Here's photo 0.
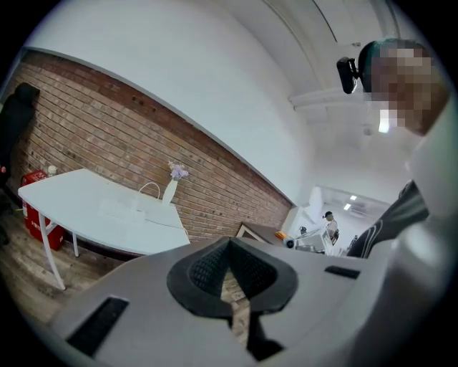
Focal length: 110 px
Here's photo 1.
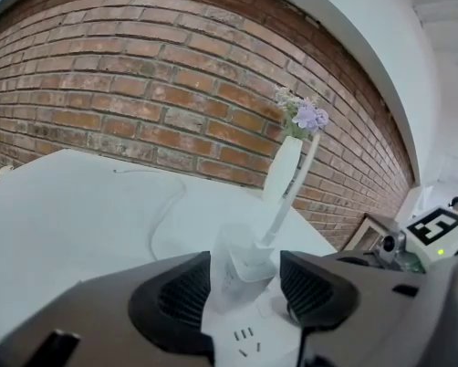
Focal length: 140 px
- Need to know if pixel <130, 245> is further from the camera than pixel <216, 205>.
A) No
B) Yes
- A) No
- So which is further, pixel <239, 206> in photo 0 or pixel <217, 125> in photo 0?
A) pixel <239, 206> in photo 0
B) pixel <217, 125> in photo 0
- A) pixel <239, 206> in photo 0
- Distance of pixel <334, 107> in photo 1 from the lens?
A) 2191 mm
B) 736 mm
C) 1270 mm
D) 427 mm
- D) 427 mm
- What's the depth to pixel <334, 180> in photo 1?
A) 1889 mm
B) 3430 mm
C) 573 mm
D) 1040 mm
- C) 573 mm
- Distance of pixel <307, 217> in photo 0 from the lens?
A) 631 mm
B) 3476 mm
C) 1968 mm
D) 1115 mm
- B) 3476 mm
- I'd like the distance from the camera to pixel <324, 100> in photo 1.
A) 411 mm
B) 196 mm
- A) 411 mm
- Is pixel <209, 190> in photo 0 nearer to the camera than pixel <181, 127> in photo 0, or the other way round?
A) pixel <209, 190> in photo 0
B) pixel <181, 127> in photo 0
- B) pixel <181, 127> in photo 0
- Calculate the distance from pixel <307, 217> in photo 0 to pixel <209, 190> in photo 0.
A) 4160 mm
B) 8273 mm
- A) 4160 mm
